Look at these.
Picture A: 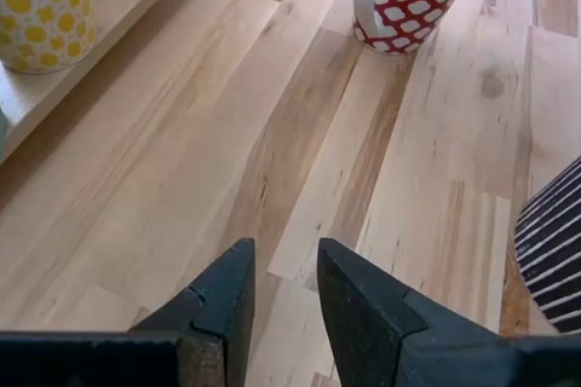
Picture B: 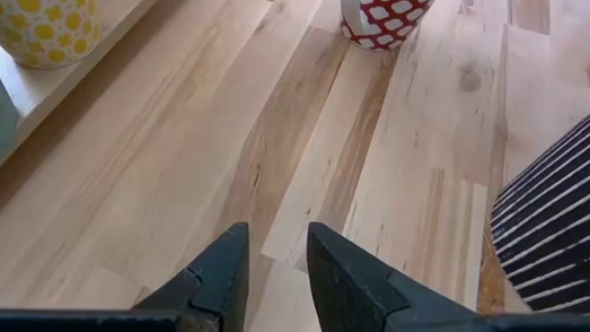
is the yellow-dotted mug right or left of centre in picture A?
Left

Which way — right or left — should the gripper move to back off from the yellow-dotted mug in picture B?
Right

